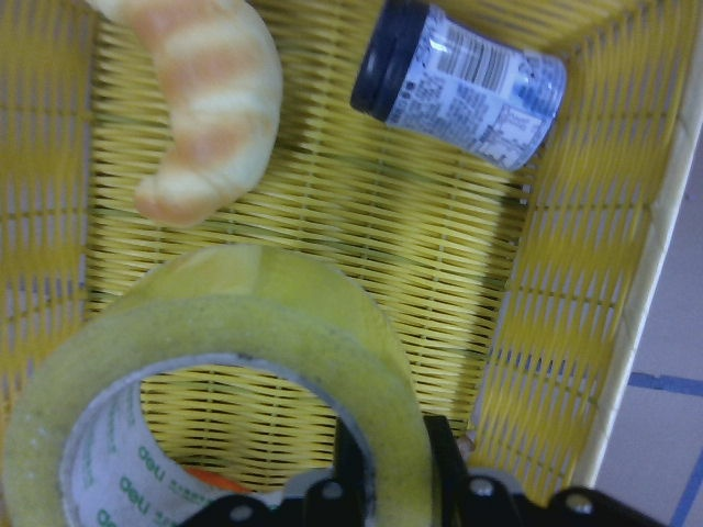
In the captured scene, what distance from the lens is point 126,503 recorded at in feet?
0.499

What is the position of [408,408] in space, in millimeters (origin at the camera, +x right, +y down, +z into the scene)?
(14, 35, 125)

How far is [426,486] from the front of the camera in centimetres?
12.7

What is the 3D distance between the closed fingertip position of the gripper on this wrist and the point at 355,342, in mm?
58

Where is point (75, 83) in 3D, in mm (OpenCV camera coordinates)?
(-122, -80, 224)

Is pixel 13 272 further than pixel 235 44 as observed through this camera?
Yes

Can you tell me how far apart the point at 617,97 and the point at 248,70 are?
154 mm

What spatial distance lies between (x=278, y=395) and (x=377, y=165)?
0.134 meters

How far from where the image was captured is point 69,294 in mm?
247

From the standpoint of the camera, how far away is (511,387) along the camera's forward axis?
0.268m

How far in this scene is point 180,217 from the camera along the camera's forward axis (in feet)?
0.739

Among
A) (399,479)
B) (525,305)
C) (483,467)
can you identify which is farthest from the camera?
(483,467)

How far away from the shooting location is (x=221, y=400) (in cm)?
27.7

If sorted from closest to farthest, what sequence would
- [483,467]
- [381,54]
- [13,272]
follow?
[381,54]
[13,272]
[483,467]

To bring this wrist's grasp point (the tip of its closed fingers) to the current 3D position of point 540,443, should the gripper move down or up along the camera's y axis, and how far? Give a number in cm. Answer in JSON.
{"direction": "down", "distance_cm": 2.9}

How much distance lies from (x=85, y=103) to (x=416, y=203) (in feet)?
0.529

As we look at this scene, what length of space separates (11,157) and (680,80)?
0.264m

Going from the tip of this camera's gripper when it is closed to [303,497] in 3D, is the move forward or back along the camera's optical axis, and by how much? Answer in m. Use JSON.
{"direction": "back", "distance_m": 0.048}

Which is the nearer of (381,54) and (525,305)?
(381,54)

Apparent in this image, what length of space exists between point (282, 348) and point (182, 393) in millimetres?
181

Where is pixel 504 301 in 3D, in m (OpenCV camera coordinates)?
(0.081, 0.019, 0.273)

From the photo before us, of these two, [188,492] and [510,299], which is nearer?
[188,492]

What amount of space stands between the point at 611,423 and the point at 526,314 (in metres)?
0.063

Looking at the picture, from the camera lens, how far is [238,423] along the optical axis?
0.922ft

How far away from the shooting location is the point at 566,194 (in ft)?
0.789

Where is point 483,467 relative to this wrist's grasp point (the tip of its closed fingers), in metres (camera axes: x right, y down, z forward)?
(0.061, 0.055, 0.123)

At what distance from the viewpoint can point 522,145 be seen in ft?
0.678
